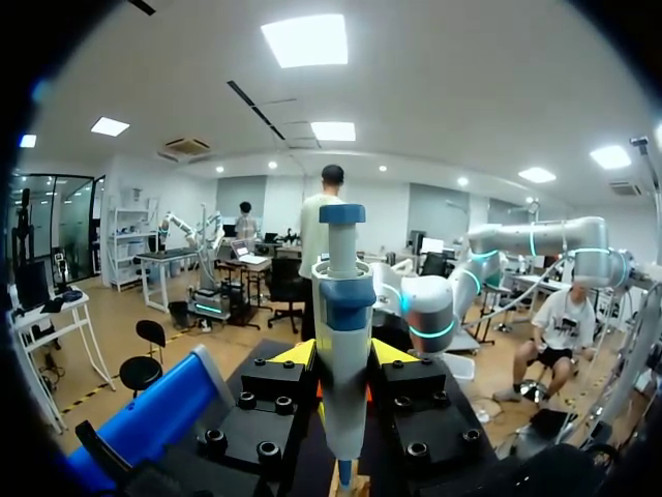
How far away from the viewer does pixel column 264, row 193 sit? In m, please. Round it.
5.3

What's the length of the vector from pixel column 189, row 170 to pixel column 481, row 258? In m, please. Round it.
5.8

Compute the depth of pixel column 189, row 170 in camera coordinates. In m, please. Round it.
4.1

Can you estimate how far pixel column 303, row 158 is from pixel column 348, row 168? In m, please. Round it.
1.0

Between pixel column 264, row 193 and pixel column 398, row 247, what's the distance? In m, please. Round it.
3.7

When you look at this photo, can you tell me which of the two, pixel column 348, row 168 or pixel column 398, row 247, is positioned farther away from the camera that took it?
pixel column 398, row 247

